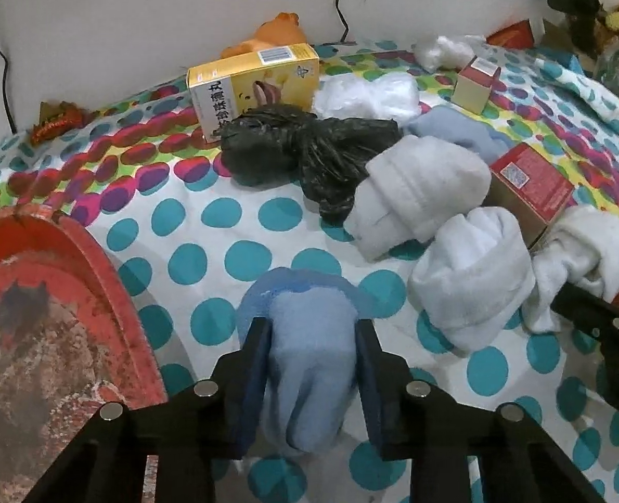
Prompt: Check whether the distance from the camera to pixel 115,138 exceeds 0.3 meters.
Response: no

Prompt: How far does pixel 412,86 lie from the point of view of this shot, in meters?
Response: 0.181 meters

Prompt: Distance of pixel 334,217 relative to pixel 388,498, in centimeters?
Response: 13.9 centimeters

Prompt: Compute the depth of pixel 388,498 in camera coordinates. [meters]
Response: 0.104 meters

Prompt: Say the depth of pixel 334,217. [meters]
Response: 0.165 meters

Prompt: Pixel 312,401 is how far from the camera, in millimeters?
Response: 101 millimeters

